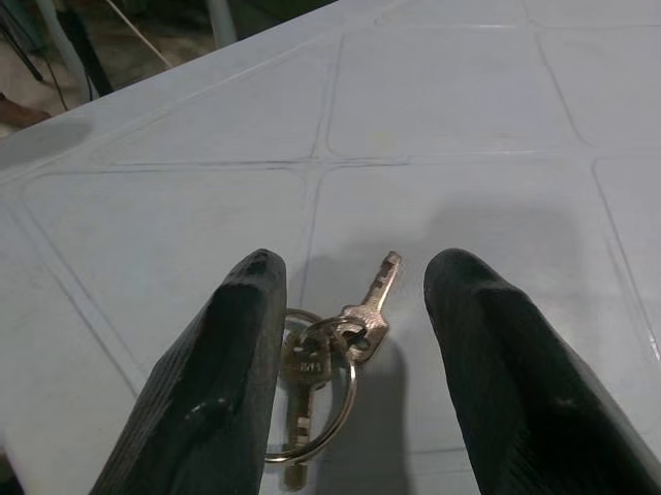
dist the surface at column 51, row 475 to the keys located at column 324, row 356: 69 mm
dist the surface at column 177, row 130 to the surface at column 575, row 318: 162 mm
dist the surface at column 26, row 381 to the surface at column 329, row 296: 85 mm
